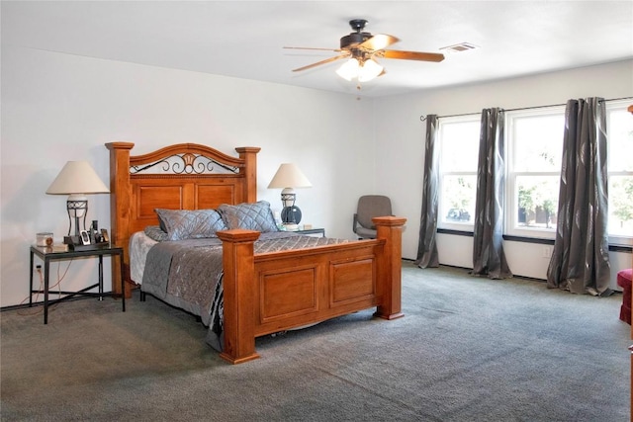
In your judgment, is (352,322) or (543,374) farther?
(352,322)

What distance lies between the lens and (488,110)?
622 cm

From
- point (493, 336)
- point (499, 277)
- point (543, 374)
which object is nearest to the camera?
point (543, 374)

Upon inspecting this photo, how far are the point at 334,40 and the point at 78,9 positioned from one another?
201 centimetres

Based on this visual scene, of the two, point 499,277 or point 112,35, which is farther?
point 499,277

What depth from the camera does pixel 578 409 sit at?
2.70 metres

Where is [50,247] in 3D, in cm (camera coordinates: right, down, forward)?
(-234, 32, 447)

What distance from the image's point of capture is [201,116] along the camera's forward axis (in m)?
5.84

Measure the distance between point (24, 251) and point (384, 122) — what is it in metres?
5.03

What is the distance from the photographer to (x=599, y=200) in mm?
5277

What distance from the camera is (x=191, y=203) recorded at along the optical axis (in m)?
5.63

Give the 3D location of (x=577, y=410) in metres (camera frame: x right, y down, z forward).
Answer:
(1.38, 1.06, 2.69)

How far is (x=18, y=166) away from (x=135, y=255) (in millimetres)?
1327

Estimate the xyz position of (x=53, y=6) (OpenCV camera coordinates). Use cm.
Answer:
(-184, -144, 355)

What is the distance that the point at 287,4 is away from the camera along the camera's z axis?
11.6 ft

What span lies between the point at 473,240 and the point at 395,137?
1.95 meters

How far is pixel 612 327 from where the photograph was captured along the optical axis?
4.13 metres

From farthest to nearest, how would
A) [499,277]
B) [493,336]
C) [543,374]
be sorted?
[499,277] → [493,336] → [543,374]

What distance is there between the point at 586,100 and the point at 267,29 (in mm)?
3504

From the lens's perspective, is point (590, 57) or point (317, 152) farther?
point (317, 152)

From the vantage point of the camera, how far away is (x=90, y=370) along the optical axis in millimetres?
3244

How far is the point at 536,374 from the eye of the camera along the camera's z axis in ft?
10.4

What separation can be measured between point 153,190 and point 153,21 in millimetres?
1994
